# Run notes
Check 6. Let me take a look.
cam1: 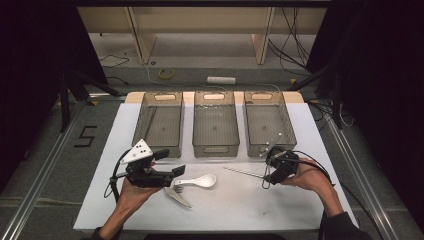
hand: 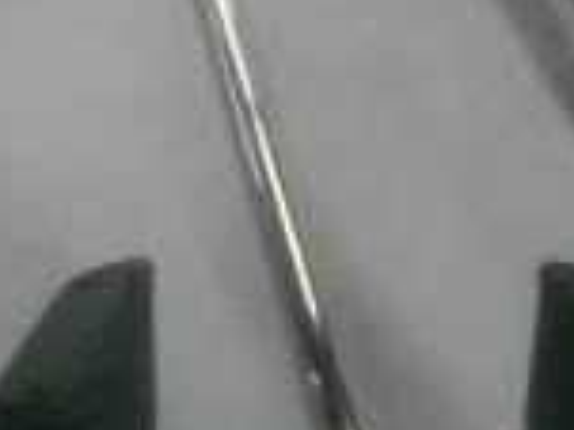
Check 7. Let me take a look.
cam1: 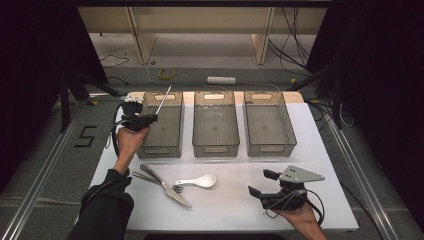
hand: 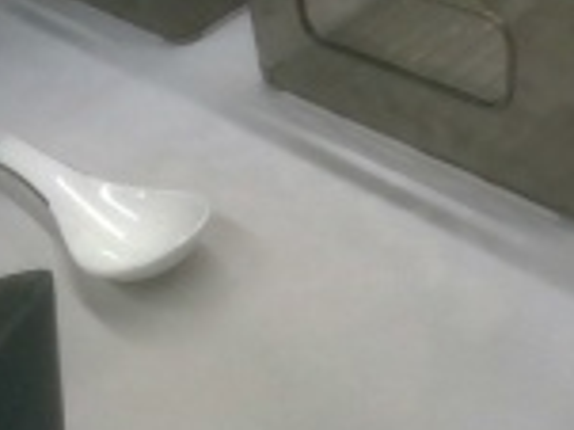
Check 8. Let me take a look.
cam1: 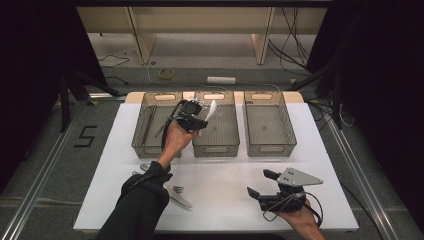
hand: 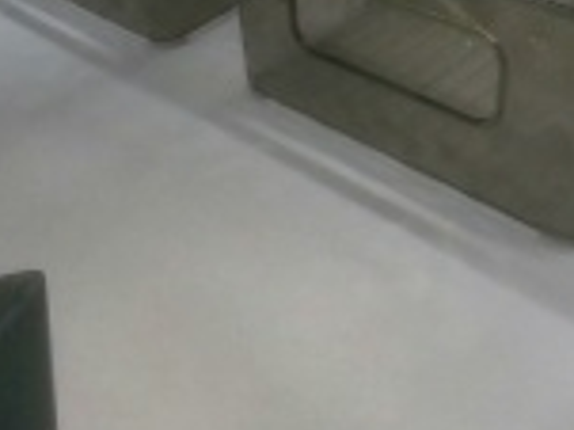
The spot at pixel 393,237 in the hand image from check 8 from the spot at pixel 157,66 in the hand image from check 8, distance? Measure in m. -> approximately 0.143 metres
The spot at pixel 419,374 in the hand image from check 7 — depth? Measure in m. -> approximately 0.221 metres
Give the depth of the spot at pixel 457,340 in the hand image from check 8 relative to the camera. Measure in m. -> approximately 0.232 metres
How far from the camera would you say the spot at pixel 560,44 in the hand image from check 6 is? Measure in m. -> approximately 0.152 metres
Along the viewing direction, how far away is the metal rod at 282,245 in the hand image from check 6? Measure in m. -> approximately 0.146 metres
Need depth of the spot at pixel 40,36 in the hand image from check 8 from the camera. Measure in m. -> approximately 0.379 metres
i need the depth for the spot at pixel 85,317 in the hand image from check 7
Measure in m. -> approximately 0.251 metres
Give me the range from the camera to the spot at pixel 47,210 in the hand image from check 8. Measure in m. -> approximately 0.285 metres
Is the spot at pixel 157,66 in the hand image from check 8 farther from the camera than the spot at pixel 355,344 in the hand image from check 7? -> yep
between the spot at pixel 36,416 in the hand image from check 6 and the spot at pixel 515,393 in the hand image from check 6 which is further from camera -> the spot at pixel 515,393 in the hand image from check 6
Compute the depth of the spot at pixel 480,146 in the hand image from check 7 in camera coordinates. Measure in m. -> approximately 0.264 metres
